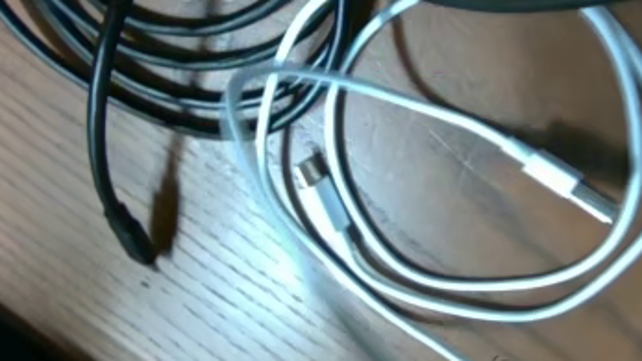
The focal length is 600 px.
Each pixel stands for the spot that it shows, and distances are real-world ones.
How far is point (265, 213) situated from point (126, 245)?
43 millimetres

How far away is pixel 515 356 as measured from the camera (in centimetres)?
18.1

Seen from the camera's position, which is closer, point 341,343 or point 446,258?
point 446,258

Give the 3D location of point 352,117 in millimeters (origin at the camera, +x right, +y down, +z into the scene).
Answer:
(9, -18, 172)

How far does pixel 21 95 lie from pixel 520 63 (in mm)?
155

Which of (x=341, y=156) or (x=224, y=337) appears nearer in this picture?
(x=341, y=156)

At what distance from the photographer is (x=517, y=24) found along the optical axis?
5.96 inches

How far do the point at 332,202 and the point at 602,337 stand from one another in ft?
0.299

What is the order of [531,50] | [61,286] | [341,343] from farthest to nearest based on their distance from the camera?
[61,286] > [341,343] > [531,50]

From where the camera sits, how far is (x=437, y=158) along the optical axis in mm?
168

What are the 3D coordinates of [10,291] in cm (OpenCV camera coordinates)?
(-11.5, 4.2, 23.4)

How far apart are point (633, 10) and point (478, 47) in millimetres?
38

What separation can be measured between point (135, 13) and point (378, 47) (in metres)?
0.071

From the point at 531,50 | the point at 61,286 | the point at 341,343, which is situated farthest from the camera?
the point at 61,286

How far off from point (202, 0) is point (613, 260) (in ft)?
0.449

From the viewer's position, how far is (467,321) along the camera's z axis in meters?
0.182

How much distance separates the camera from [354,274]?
18.8 cm

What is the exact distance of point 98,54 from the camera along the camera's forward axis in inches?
5.98

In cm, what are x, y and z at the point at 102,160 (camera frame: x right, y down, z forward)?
(-5.7, -0.5, 16.6)

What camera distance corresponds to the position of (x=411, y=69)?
0.163m

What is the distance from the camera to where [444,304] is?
18.2 centimetres

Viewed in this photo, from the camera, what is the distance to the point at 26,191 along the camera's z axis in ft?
0.705
